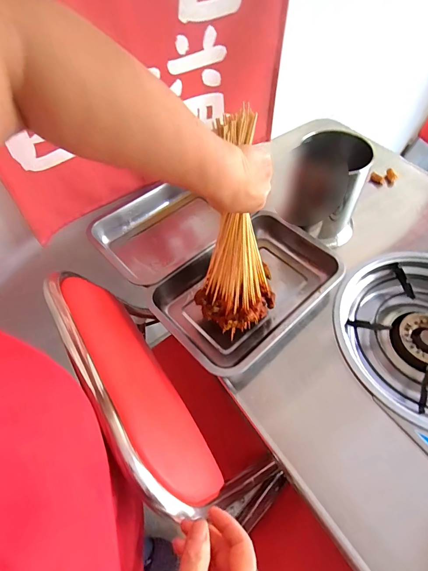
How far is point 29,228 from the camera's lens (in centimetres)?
62.9

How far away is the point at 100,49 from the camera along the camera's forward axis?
22.3 centimetres

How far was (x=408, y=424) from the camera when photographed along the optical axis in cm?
48.6

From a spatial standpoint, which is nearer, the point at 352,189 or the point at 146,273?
the point at 352,189

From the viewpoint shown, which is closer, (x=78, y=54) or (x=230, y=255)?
(x=78, y=54)

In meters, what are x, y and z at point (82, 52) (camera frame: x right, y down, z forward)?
(-0.087, -0.153, 0.220)

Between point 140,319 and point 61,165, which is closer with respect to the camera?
point 61,165

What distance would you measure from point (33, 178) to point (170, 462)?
51.3 cm

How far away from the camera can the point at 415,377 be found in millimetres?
560

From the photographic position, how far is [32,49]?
0.671 ft

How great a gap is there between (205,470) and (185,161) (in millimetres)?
393

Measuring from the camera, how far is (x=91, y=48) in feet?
0.726

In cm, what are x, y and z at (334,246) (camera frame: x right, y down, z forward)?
(24.2, -7.8, 67.6)

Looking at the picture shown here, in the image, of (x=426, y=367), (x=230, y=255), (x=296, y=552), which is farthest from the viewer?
(x=296, y=552)

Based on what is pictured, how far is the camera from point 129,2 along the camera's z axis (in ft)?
1.720

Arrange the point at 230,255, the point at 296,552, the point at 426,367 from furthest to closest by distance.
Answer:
the point at 296,552 → the point at 426,367 → the point at 230,255

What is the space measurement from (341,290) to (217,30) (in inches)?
20.53

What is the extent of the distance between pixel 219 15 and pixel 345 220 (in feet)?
1.414

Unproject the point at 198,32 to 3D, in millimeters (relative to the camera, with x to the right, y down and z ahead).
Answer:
(-27, -448, 594)

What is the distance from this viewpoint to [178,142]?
28.3 centimetres

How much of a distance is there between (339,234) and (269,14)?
1.370ft

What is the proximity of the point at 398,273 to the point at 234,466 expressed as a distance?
1.730ft

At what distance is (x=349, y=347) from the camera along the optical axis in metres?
0.579
